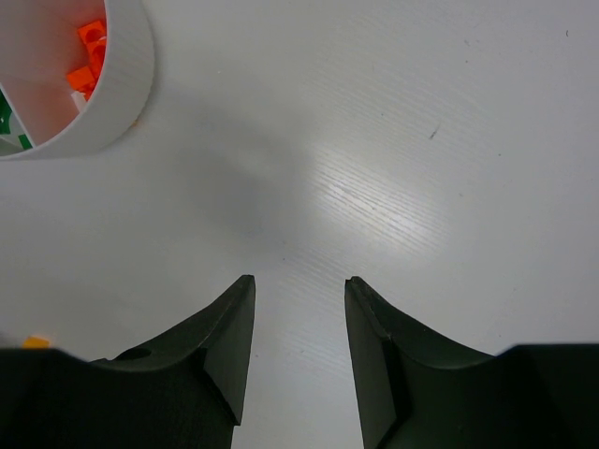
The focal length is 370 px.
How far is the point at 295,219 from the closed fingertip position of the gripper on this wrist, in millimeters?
162

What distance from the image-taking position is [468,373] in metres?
0.043

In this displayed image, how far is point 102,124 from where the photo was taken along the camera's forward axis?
0.222 m

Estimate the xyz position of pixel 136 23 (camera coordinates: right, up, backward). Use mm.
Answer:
(-104, 126, -224)

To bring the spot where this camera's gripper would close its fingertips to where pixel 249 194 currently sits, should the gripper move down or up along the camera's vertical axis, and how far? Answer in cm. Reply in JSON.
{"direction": "up", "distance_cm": 5.0}

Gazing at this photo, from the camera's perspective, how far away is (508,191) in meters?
0.312

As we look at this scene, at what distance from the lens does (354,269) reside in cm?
32.0

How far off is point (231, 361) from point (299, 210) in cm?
21.5

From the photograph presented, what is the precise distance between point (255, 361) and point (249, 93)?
23.1 cm

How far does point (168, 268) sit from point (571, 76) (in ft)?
1.209

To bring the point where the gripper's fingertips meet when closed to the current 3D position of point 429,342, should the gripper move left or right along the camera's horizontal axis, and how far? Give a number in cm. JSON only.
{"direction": "right", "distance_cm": 2.9}

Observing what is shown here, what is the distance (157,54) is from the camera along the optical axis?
27.8 cm

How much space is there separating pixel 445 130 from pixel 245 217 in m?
0.179

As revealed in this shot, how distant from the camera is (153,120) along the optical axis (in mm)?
287

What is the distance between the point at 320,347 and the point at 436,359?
0.280 meters

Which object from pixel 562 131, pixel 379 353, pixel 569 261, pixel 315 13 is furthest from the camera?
pixel 569 261

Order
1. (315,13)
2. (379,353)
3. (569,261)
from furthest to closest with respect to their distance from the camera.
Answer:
1. (569,261)
2. (315,13)
3. (379,353)

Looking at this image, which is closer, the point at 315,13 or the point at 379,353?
the point at 379,353

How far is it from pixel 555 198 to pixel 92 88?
37.0cm

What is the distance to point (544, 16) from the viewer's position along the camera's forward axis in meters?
0.287

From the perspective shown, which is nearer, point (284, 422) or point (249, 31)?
point (249, 31)

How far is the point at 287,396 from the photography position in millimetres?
341

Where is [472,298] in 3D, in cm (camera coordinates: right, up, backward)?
(15.0, -6.3, -33.1)

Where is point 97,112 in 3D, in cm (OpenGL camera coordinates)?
(-11.9, 6.6, -20.7)

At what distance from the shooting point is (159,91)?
0.283 m

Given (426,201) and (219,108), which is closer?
(219,108)

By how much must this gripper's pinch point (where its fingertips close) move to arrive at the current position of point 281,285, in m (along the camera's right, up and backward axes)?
(-0.019, -0.027, -0.171)
